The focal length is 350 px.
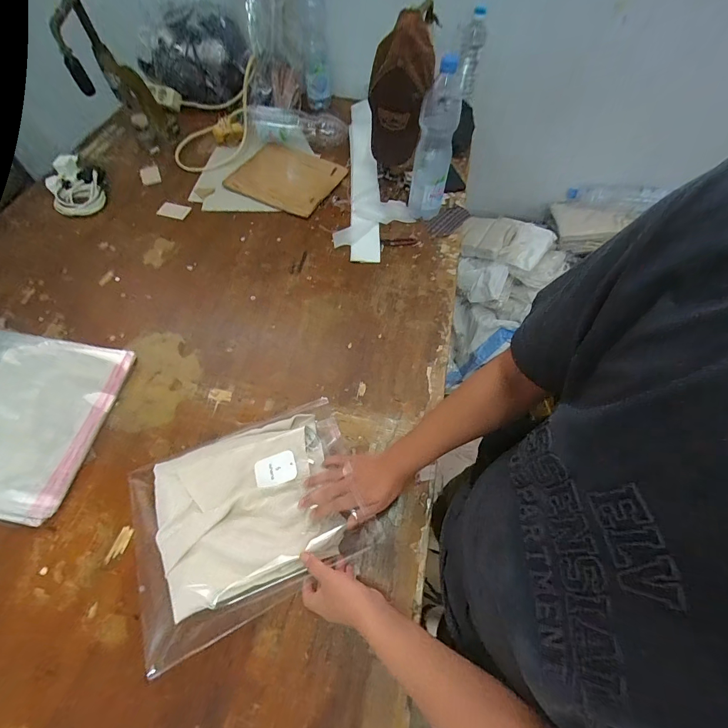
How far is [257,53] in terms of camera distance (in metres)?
1.065

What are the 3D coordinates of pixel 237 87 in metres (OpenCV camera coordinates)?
(-0.402, -0.880, 1.101)

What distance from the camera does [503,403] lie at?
434 mm

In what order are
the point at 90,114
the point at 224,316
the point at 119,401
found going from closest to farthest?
the point at 119,401, the point at 224,316, the point at 90,114

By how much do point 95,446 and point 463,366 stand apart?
1151 mm

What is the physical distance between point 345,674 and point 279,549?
190 millimetres

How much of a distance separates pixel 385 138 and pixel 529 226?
69.7 centimetres

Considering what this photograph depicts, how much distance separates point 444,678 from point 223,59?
1.530 meters

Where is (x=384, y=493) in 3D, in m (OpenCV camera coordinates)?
(0.030, 0.195, 0.519)

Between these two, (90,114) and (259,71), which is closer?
(90,114)

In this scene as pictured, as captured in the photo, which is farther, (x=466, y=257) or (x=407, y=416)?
(x=466, y=257)

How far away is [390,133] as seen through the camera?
2.826 feet

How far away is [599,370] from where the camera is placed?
25.1cm

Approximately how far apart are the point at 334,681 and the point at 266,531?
222mm

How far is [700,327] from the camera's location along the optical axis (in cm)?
19.0

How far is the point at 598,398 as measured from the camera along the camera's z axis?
243mm

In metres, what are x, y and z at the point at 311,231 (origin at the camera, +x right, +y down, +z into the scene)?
(-0.137, -0.342, 0.896)

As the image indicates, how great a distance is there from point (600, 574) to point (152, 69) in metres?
1.568

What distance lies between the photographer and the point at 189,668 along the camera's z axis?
18.99 inches

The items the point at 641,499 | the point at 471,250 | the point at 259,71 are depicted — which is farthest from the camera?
the point at 471,250

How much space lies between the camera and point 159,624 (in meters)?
0.501

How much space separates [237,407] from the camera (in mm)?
669

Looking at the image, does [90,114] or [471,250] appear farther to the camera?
[471,250]
